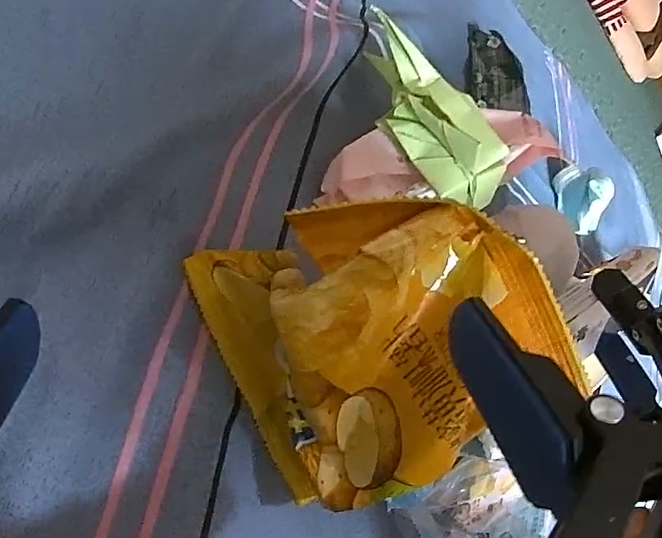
<question>What depth would a depth sensor at the camera report for the yellow crisp packet seen at (378,358)? Answer in cm. Round it. Reply in plain English.</question>
<answer>I'd estimate 15 cm.</answer>
<question>How far does the camera sit from point (492,40)? Answer in cm. Round it. Reply in plain English.</question>
<answer>38 cm or so.</answer>
<question>What's the camera's distance to point (218,438)? Answer in cm. Round it. Reply in plain English.</question>
<answer>The camera is 18 cm from point (218,438).</answer>
<question>From where this photo was taken, how far away is point (375,526)? Answer in cm. Round it. Reply in plain English.</question>
<answer>Looks like 23 cm.</answer>
<question>Is it more than 6 cm from the camera to point (18,341)?</question>
<answer>Yep</answer>
